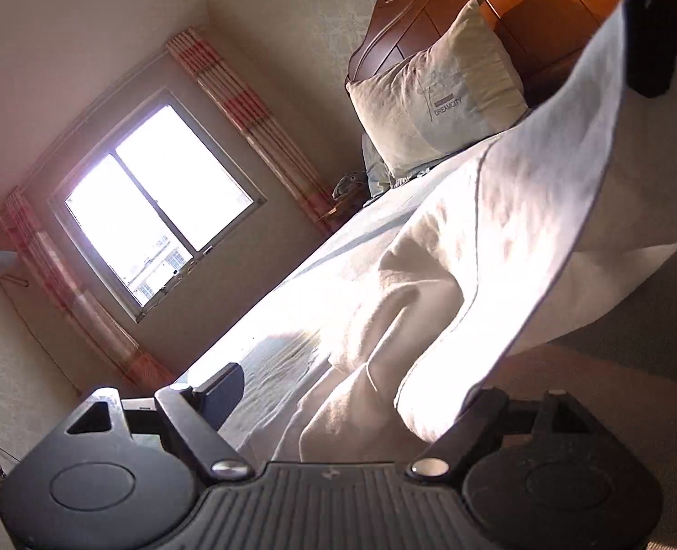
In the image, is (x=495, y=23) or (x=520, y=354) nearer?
(x=520, y=354)

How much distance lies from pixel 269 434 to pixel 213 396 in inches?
8.34

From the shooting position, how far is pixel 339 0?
123.7 cm

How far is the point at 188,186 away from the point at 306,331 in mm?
2395

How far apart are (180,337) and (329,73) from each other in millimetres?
2141

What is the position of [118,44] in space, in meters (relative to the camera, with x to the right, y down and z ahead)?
(-1.659, -1.795, 1.740)

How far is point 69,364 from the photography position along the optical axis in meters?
1.928

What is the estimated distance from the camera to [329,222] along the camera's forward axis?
2455 millimetres

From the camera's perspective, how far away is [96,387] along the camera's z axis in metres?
2.014

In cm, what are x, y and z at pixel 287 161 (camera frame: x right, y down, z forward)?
(-37.1, -84.0, 241.1)

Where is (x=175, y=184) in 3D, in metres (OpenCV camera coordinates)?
(-1.316, -0.752, 2.484)

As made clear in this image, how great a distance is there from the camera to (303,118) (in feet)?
8.117

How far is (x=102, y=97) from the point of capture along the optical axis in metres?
2.103

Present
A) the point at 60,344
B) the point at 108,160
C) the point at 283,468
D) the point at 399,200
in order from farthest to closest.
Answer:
the point at 108,160, the point at 60,344, the point at 399,200, the point at 283,468

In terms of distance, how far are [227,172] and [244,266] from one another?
30.59 inches

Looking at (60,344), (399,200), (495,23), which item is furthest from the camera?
(60,344)

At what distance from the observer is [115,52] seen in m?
1.792

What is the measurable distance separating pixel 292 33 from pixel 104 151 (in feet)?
6.030

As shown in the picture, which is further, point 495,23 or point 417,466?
point 495,23

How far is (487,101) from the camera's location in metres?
0.721

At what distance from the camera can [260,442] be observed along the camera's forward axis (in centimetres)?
29.6

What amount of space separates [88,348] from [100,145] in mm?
1683

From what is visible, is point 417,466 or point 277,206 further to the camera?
point 277,206
